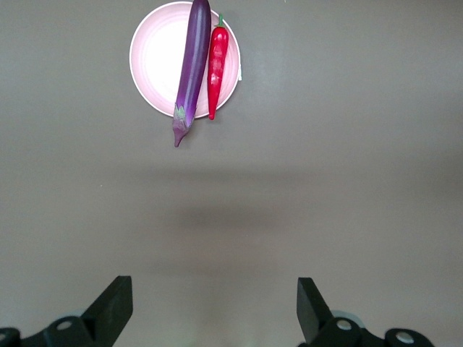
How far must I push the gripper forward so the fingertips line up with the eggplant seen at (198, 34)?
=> Approx. 309 millimeters
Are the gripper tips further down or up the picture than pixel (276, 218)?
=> Down
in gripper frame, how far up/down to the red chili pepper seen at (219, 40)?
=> Up: 269 millimeters
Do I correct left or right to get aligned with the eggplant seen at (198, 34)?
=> Left
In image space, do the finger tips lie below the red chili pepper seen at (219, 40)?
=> Yes
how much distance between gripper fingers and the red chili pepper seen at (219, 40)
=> Approx. 434 millimeters
